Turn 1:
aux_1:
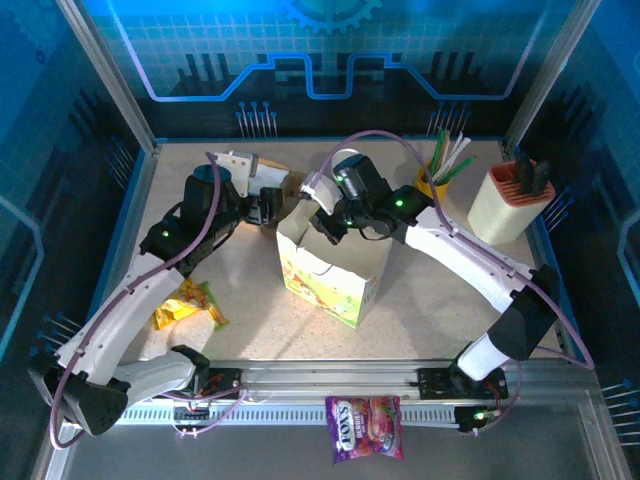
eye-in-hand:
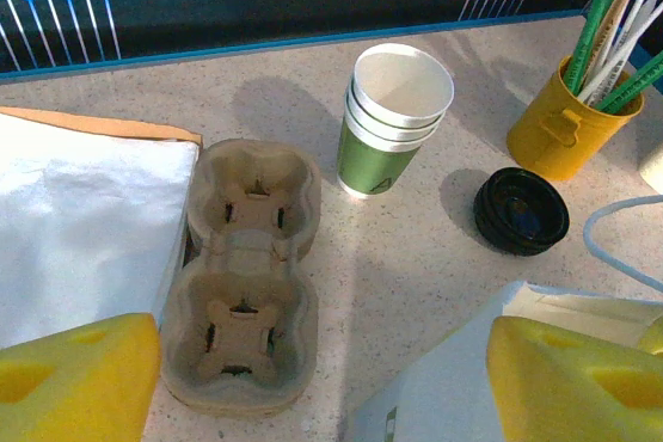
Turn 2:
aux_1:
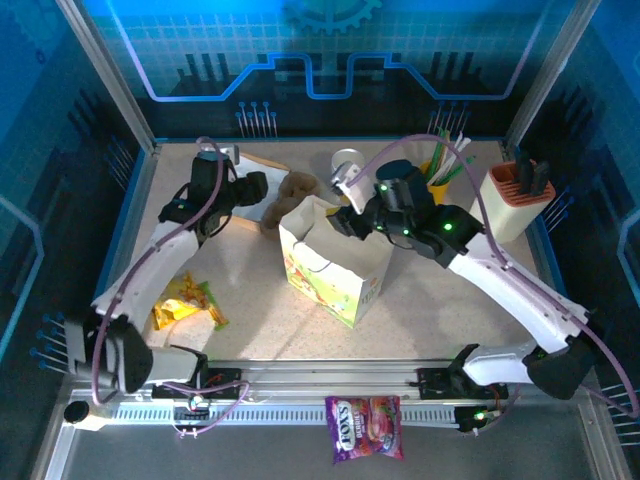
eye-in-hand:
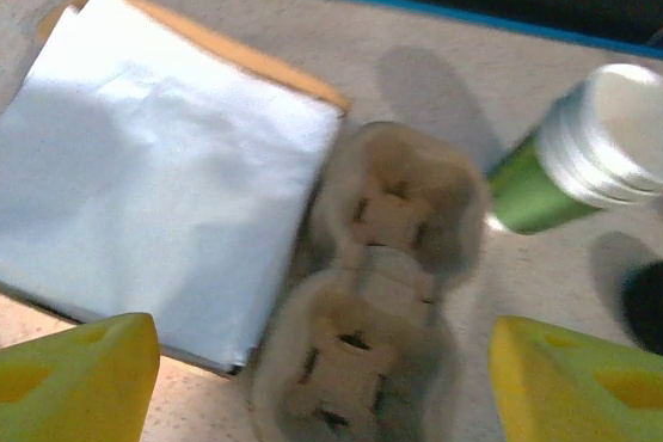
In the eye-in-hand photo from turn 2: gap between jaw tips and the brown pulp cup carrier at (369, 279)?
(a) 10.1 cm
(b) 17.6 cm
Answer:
b
